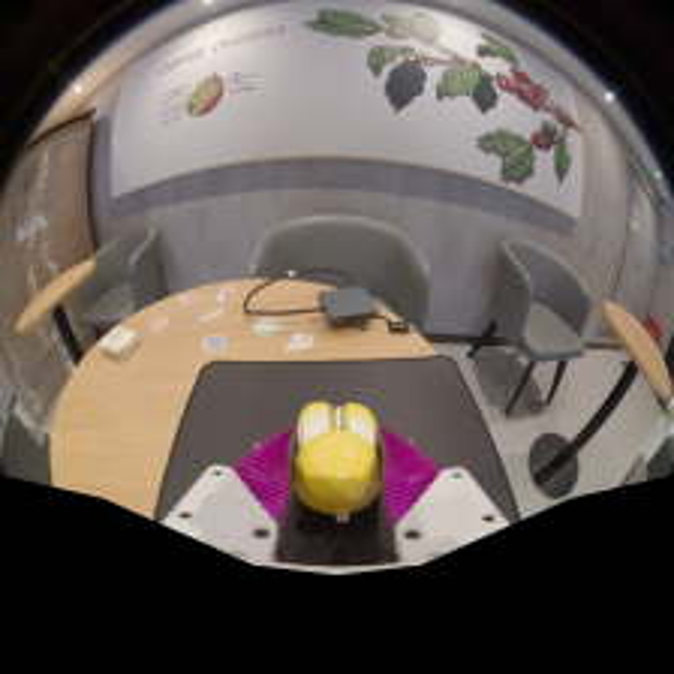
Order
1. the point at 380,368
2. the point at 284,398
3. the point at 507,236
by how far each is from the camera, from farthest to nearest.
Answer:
the point at 507,236 > the point at 380,368 > the point at 284,398

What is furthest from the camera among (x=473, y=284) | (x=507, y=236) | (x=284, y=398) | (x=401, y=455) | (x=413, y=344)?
(x=473, y=284)

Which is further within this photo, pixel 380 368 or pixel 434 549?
pixel 380 368

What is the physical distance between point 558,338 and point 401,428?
1286 mm

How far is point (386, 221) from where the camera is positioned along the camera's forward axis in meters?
1.20

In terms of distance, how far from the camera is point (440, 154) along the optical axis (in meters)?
0.93

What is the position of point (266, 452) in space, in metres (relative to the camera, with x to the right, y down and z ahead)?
(-0.034, 0.056, 0.114)

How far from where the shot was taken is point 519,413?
1163mm

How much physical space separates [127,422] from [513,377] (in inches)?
70.58

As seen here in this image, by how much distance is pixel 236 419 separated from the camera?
9.04 inches

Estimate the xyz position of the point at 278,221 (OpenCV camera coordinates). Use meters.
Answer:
(-0.298, -0.580, 1.219)

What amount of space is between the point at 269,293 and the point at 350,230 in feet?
2.34

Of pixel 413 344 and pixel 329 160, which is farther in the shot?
pixel 329 160

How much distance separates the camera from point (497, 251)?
4.051ft

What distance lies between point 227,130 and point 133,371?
4.039ft

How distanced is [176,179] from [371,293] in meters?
1.24

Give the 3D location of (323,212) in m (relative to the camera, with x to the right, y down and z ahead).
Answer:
(-0.068, -0.604, 1.186)

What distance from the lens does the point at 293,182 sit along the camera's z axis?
1090 millimetres

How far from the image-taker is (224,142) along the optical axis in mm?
924

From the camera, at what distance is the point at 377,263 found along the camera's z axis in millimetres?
1050

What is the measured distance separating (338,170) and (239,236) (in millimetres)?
621

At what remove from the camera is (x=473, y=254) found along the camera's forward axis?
1.27 metres

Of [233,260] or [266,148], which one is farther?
[233,260]
